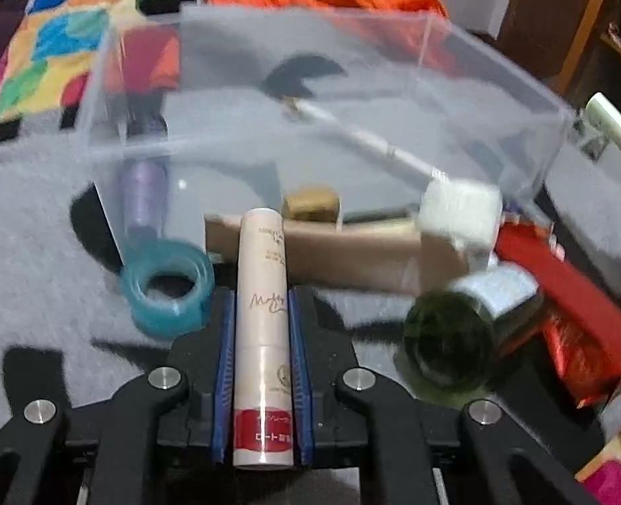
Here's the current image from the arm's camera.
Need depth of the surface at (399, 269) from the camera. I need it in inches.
Depth: 7.3 inches.
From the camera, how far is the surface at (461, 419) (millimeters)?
About 73 millimeters from the camera.
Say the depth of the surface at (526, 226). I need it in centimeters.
That's 20.2 centimeters.
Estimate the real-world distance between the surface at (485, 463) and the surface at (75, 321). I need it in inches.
Somewhere around 6.5 inches.
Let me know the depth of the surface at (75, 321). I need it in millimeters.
Estimated at 158 millimeters.
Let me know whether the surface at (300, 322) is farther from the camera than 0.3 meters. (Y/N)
N
